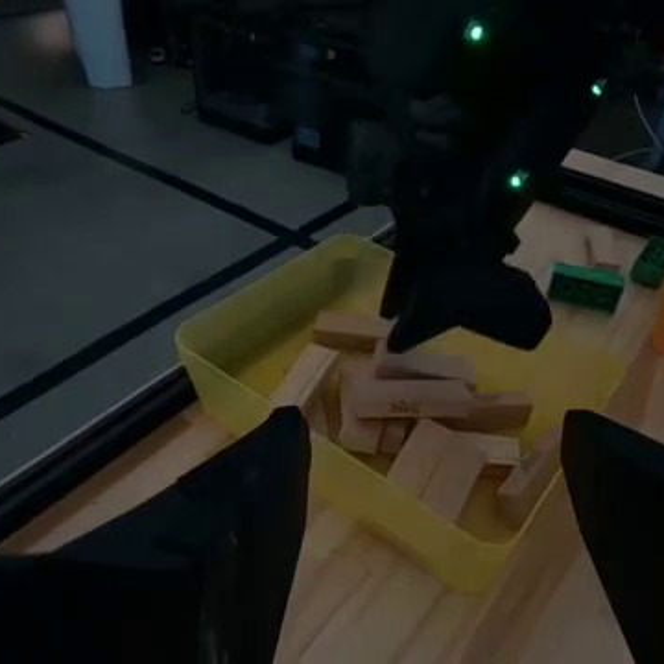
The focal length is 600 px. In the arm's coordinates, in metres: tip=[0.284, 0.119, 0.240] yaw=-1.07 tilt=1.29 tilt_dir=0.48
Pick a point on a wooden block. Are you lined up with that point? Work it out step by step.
Wooden block: at (390, 399)
Spot straight below the gripper: below the picture
Offset right in the picture ≈ 0.004 m
Offset up in the picture ≈ 0.221 m
Picture right, in the arm's axes = (cos(yaw), sin(yaw)) = (cos(-1.07), sin(-1.07)) = (0.480, -0.877)
Picture up, in the arm's axes = (-sin(yaw), cos(yaw)) = (0.877, 0.480)
Move = offset right · picture right + offset up · picture up = 0.004 · (0.480, -0.877) + 0.221 · (0.877, 0.480) = (0.196, 0.103) m
Goal = tip + move = (0.284, 0.119) + (0.196, 0.103) = (0.480, 0.222) m
Distance to move = √(0.196² + 0.103²) = 0.221 m
Lined up (within 0.02 m)? 0.221 ≥ 0.02, so no
